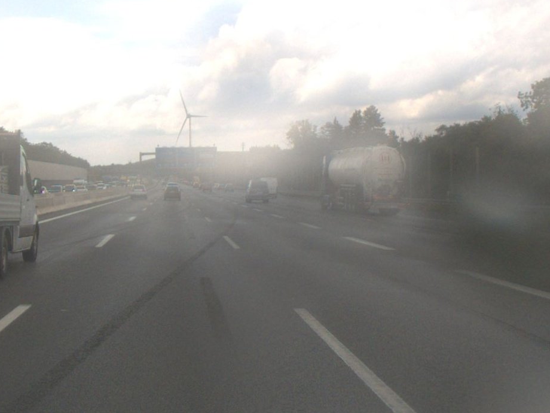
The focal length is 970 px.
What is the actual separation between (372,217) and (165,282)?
39231 mm

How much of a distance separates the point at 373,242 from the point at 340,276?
10536 millimetres

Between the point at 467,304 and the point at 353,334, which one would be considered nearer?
the point at 353,334

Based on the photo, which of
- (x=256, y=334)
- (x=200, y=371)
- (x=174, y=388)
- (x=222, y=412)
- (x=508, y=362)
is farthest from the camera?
(x=256, y=334)

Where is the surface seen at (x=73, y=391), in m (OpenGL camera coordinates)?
(-1.52, -1.33, -7.26)

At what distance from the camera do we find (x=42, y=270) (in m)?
17.4

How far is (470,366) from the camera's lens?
27.9 ft

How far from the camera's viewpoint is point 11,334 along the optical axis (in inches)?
384

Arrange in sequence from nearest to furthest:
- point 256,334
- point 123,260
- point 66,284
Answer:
1. point 256,334
2. point 66,284
3. point 123,260

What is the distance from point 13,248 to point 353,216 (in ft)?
118

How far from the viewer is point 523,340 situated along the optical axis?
10176 millimetres

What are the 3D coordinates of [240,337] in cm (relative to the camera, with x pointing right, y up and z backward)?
(-37, -129, -1004)

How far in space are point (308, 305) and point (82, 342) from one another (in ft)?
13.2

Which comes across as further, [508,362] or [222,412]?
[508,362]

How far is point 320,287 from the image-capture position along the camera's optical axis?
15.0 m

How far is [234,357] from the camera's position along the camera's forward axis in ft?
29.0

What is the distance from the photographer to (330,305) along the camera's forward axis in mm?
12469

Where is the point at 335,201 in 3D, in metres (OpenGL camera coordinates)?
(3.89, 0.34, -63.73)

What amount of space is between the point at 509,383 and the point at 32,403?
12.1ft

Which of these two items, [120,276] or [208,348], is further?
[120,276]

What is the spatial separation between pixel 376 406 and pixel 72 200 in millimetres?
58577

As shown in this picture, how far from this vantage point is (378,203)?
2110 inches

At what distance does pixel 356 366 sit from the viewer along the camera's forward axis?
8.46m
